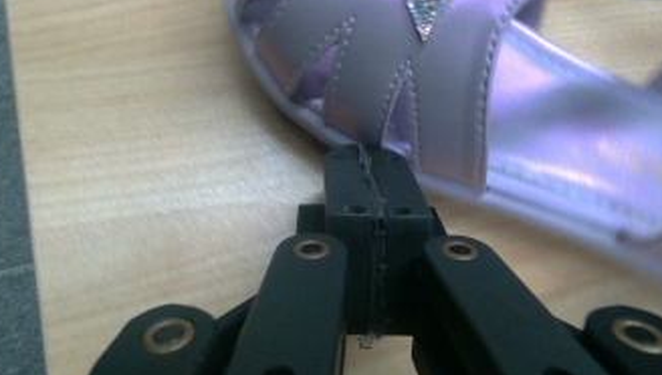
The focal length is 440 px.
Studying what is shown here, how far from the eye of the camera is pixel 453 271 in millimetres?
71

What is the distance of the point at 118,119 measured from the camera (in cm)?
11.3

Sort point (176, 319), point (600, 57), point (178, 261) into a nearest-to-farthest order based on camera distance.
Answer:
point (176, 319) < point (178, 261) < point (600, 57)

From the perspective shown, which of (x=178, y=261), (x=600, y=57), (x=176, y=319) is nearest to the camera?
(x=176, y=319)

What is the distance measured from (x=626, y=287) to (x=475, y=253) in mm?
78

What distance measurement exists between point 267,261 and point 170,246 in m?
0.02

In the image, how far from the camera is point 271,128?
0.12 m

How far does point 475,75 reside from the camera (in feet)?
0.33

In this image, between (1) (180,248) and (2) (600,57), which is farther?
(2) (600,57)

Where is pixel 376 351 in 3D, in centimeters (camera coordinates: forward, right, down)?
(10.8, 1.1, 4.1)

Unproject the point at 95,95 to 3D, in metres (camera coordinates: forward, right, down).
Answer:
(0.114, -0.061, -0.024)

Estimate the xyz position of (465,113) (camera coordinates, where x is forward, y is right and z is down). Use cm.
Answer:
(10.4, 3.2, -1.8)

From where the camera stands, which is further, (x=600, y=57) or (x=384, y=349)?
(x=600, y=57)

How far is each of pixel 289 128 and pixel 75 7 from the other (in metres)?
0.07

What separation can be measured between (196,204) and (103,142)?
0.03 metres

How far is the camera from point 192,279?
105 millimetres

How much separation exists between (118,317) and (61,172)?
0.04m

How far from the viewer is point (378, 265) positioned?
0.08 meters

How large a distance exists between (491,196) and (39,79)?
0.12m

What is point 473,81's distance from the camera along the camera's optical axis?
10.1 centimetres

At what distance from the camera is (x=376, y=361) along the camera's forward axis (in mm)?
106

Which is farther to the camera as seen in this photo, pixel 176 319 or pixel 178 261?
pixel 178 261

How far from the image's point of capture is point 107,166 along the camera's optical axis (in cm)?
11.0
